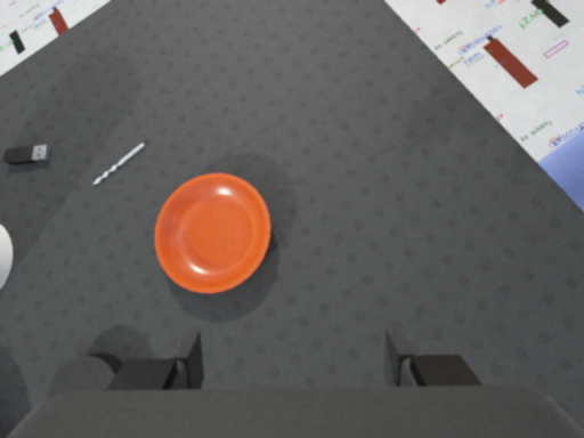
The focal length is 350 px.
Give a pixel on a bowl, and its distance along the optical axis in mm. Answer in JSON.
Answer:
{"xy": [212, 233], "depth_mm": 253}

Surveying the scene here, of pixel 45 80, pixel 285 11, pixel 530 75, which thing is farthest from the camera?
pixel 530 75

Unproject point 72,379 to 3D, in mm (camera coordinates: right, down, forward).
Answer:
(-148, 108, 236)

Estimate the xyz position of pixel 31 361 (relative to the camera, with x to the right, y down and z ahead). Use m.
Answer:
(-0.194, 0.106, 0.259)

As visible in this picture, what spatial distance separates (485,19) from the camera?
98.8 cm

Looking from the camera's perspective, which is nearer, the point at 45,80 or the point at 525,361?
the point at 525,361

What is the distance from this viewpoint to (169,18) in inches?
12.11

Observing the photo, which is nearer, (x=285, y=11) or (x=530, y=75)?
(x=285, y=11)

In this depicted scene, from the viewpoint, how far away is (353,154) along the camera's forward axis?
25.2 cm

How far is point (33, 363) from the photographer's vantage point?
25.9cm

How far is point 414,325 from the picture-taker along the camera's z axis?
0.725 feet

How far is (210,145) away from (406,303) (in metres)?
0.184

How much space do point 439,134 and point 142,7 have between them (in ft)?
0.927

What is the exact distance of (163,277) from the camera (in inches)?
10.08

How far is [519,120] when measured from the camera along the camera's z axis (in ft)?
2.991

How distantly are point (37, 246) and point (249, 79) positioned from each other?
0.217m

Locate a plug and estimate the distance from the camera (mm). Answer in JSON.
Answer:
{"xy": [26, 154], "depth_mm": 292}

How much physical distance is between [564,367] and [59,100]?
0.424 m

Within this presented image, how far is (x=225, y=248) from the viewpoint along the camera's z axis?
24.9 centimetres
